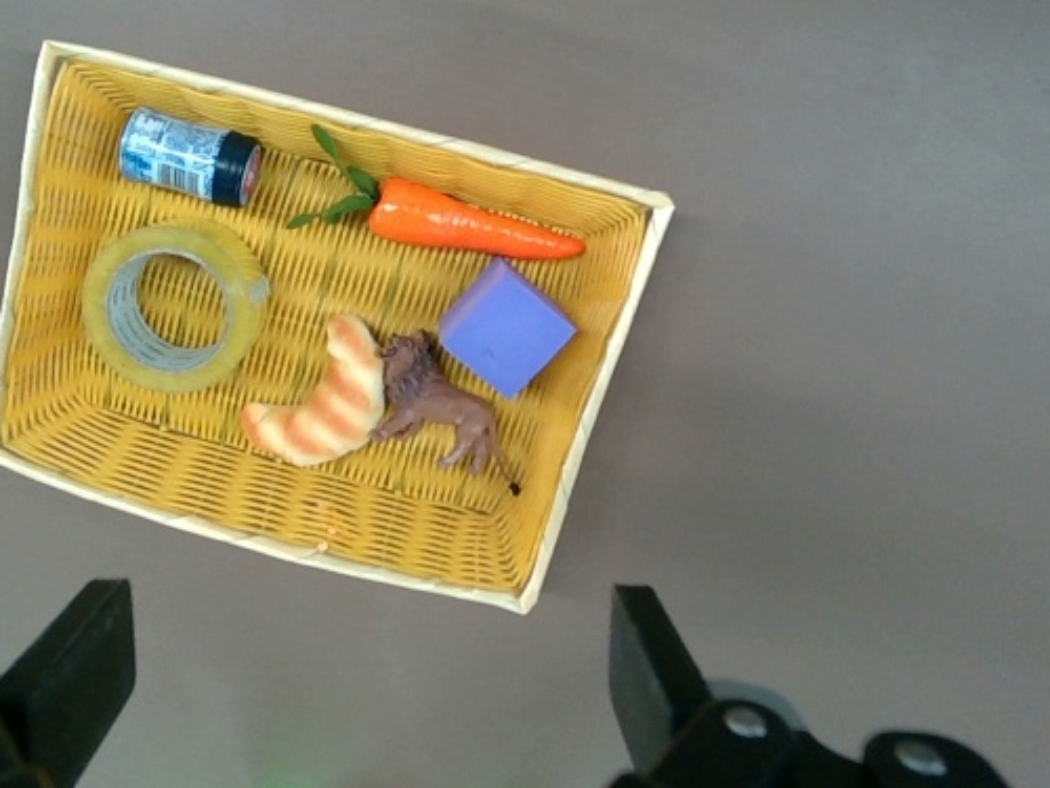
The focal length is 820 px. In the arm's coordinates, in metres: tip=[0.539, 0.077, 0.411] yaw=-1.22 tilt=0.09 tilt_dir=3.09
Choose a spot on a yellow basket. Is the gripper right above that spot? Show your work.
Yellow basket: pixel (326, 536)
Spot straight below the gripper: (431, 281)
Gap right in the picture ≈ -0.071 m
Gap up in the picture ≈ -0.163 m
Picture right, in the arm's axes = (cos(yaw), sin(yaw)) = (cos(-1.22), sin(-1.22)) = (0.344, -0.939)
Picture up, in the arm's axes = (-sin(yaw), cos(yaw)) = (0.939, 0.344)
Move = gap right × picture right + gap up × picture up = -0.071 × (0.344, -0.939) + (-0.163) × (0.939, 0.344) = (-0.177, 0.011) m
Goal = tip + move = (0.539, 0.077) + (-0.177, 0.011) = (0.362, 0.088) m
Length of the move = √((-0.177)² + 0.011²) = 0.177 m
Lined up (within 0.02 m)? 0.177 ≥ 0.02, so no
